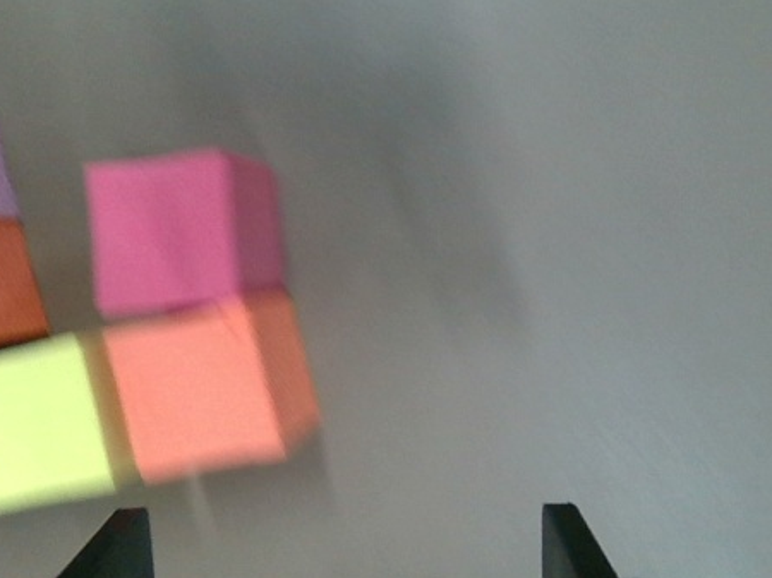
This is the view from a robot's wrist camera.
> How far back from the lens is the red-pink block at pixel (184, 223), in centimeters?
26.0 centimeters
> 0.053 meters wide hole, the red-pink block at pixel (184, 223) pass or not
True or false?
False
